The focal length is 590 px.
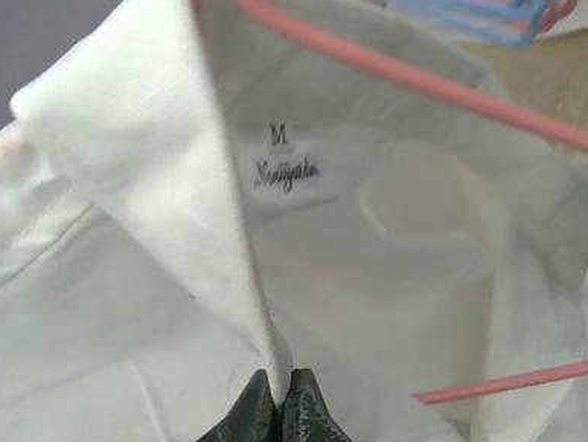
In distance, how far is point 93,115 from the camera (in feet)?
0.435

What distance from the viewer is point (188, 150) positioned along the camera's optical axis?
0.415 ft

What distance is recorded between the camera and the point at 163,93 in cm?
12.5

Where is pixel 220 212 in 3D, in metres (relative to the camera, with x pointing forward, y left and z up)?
(0.124, 0.015, 0.001)

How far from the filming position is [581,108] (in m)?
0.534

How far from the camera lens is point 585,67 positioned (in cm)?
54.5

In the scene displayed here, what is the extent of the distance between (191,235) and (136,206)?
0.055 ft

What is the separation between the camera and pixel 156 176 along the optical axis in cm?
13.3

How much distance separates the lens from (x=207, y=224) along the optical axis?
5.00 inches

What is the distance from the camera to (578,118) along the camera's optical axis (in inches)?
20.92

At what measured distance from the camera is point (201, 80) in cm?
12.0

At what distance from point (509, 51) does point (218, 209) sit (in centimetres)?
52.9

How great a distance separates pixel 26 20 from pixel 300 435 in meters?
0.571

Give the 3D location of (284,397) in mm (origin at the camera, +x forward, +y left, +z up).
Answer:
(118, 2, -36)

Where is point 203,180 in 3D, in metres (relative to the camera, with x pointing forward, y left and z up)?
(0.126, 0.019, 0.008)
